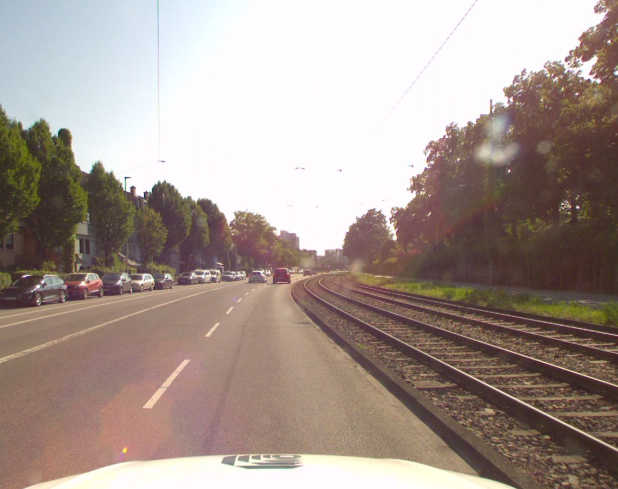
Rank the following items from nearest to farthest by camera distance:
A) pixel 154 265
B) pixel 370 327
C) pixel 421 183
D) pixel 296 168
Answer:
pixel 370 327
pixel 296 168
pixel 154 265
pixel 421 183

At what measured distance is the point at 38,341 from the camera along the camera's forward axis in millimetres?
10031

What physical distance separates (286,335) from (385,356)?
319cm

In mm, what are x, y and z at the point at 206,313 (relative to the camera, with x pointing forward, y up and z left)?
(16674, -2389, 3655)

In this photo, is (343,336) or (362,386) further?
(343,336)

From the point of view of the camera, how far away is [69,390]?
5848 millimetres

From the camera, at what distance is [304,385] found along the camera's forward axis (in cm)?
637

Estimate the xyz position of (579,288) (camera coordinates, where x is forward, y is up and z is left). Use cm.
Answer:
(2415, -209, -1231)

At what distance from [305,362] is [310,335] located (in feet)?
11.0

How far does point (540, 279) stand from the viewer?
2811cm

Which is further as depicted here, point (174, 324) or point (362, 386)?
point (174, 324)

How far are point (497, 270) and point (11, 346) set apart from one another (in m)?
31.0

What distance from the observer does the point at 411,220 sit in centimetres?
7164

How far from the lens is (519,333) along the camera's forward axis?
37.2ft

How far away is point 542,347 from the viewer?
958 centimetres

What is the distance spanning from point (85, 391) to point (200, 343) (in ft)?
13.2

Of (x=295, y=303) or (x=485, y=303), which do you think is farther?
(x=295, y=303)

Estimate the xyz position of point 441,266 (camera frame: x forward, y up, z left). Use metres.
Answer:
(49.11, -2.26, -12.51)

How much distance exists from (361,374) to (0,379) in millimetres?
5167

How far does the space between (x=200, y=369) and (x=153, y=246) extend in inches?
1892

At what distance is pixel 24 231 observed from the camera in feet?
117

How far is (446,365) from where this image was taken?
746cm

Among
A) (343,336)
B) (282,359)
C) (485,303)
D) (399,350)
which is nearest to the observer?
(282,359)
